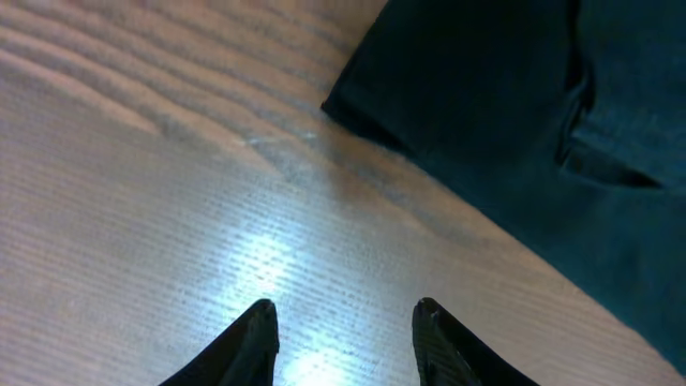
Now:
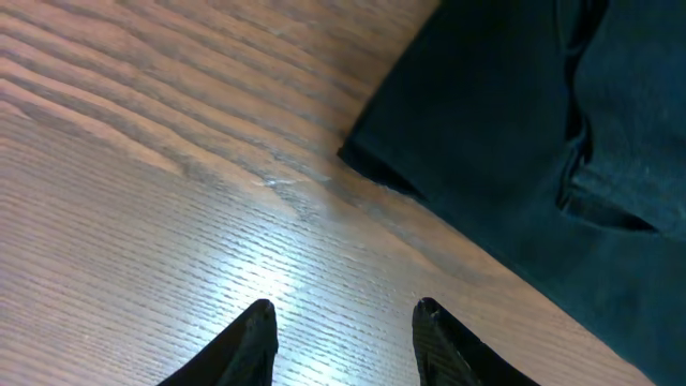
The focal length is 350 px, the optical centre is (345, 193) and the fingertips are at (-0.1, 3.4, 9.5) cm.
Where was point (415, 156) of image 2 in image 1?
[405, 110]
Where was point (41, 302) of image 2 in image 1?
[24, 268]
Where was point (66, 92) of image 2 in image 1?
[33, 46]
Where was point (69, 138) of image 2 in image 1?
[39, 97]
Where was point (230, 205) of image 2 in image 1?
[211, 166]
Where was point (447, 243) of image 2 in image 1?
[440, 204]
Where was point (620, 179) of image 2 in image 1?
[623, 132]
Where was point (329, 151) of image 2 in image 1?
[313, 106]
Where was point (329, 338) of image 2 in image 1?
[318, 303]
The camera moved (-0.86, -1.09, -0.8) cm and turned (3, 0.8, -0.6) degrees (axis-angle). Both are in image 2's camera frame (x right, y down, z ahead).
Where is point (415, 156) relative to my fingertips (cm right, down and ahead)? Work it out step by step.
In image 1: (405, 110)
Lens distortion: small
Corrected for the turn = (405, 110) rotated by (-3, -0.8, 0.6) degrees = (400, 130)
Parallax in y = 130 − 156 = -26 px
Pixels from centre = 130 − 193 = -63 px
Depth = (focal length × move down − pixels from centre × move ahead) / parallax = (350 × (-1.09) − (-63) × (-0.8)) / (-26) = (-381.5 − 50.4) / (-26) = -431.9 / (-26) = 16.6 cm
Right of the camera = (x − centre x) × depth / focal length = (415 − 345) × 16.6 / 350 = 3.3 cm
Down from the camera = (y − centre y) × depth / focal length = (156 − 193) × 16.6 / 350 = -1.8 cm
Offset = (right, down, depth) − fingertips = (3.3, -1.8, 16.6) − (-0.1, 3.4, 9.5) = (3.4, -5.2, 7.1) cm
If I closed now, would that point be between the fingertips? no
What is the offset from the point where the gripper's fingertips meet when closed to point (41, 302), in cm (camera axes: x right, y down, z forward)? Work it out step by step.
In image 1: (24, 268)
Lens distortion: small
Corrected for the turn = (24, 268) rotated by (-3, -0.8, 0.6) degrees = (10, 285)
Parallax in x = 10 − 41 = -31 px
Pixels from centre = 10 − 345 = -335 px
Depth = (focal length × move right − pixels from centre × move ahead) / parallax = (350 × (-0.86) − (-335) × (-0.8)) / (-31) = (-301 − 268) / (-31) = -569 / (-31) = 18.4 cm
Right of the camera ≈ -16.3 cm
Down from the camera ≈ 5.8 cm
Offset = (right, down, depth) − fingertips = (-16.3, 5.8, 18.4) − (-0.1, 3.4, 9.5) = (-16.2, 2.4, 8.9) cm
If I closed now, would that point be between the fingertips? no
